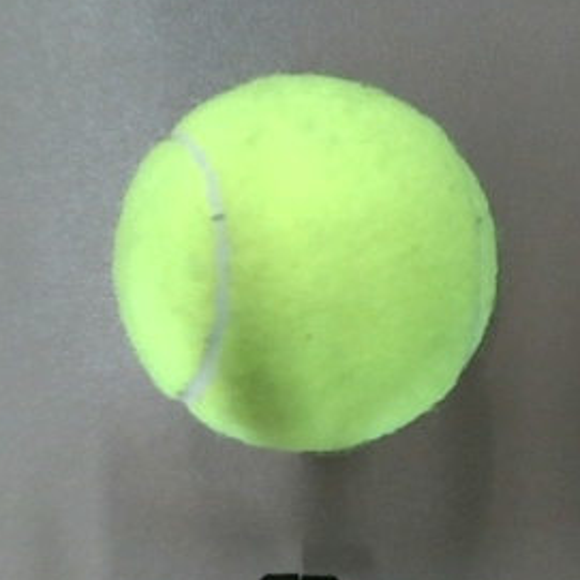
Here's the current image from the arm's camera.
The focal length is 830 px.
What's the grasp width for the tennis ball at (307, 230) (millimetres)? about 66 millimeters
